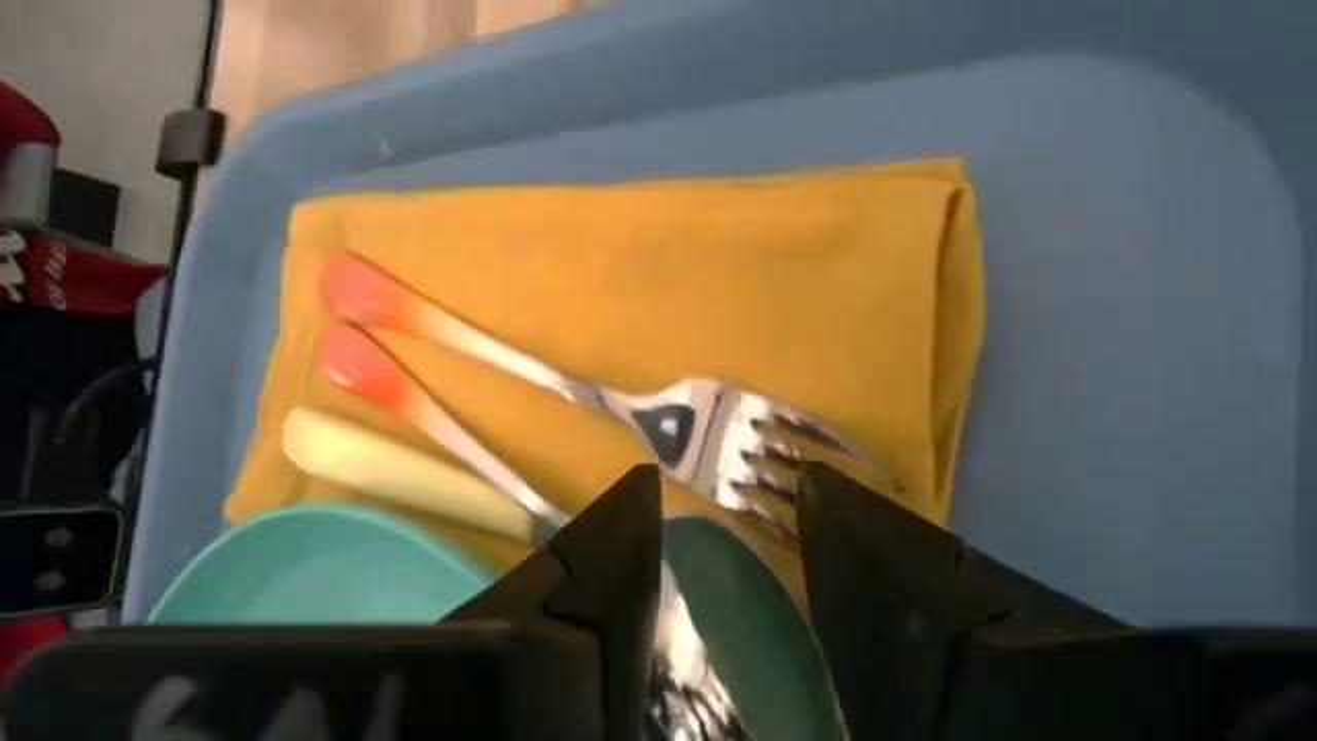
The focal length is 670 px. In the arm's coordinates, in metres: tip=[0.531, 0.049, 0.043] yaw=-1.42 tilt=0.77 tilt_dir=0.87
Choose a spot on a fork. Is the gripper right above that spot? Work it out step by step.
Fork: at (721, 433)
Where the gripper would land: (783, 488)
Offset right in the image ≈ -0.013 m
Offset up in the image ≈ 0.011 m
Image right, in the arm's axes = (cos(yaw), sin(yaw)) = (cos(-1.42), sin(-1.42)) = (0.150, -0.989)
Image up, in the arm's axes = (-sin(yaw), cos(yaw)) = (0.989, 0.150)
Move = offset right * image right + offset up * image up = -0.013 * (0.150, -0.989) + 0.011 * (0.989, 0.150) = (0.009, 0.015) m
Target = tip + move = (0.531, 0.049) + (0.009, 0.015) = (0.540, 0.064) m
Distance to move = sqrt(0.009^2 + 0.015^2) = 0.017 m
Lined up (within 0.02 m)? 0.017 < 0.02, so yes
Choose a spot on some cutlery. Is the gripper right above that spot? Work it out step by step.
Cutlery: at (350, 455)
Where the gripper would land: (783, 488)
Offset right in the image ≈ -0.133 m
Offset up in the image ≈ 0.010 m
Image right, in the arm's axes = (cos(yaw), sin(yaw)) = (cos(-1.42), sin(-1.42)) = (0.150, -0.989)
Image up, in the arm's axes = (-sin(yaw), cos(yaw)) = (0.989, 0.150)
Move = offset right * image right + offset up * image up = -0.133 * (0.150, -0.989) + 0.010 * (0.989, 0.150) = (-0.010, 0.133) m
Target = tip + move = (0.531, 0.049) + (-0.010, 0.133) = (0.521, 0.182) m
Distance to move = sqrt((-0.010)^2 + 0.133^2) = 0.133 m
Lined up (within 0.02 m)? 0.133 >= 0.02, so no
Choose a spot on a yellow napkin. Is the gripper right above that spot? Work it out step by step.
Yellow napkin: at (785, 285)
Where the gripper would land: (783, 488)
Offset right in the image ≈ 0.002 m
Offset up in the image ≈ 0.041 m
Image right, in the arm's axes = (cos(yaw), sin(yaw)) = (cos(-1.42), sin(-1.42)) = (0.150, -0.989)
Image up, in the arm's axes = (-sin(yaw), cos(yaw)) = (0.989, 0.150)
Move = offset right * image right + offset up * image up = 0.002 * (0.150, -0.989) + 0.041 * (0.989, 0.150) = (0.041, 0.004) m
Target = tip + move = (0.531, 0.049) + (0.041, 0.004) = (0.572, 0.053) m
Distance to move = sqrt(0.041^2 + 0.004^2) = 0.041 m
Lined up (within 0.02 m)? 0.041 >= 0.02, so no
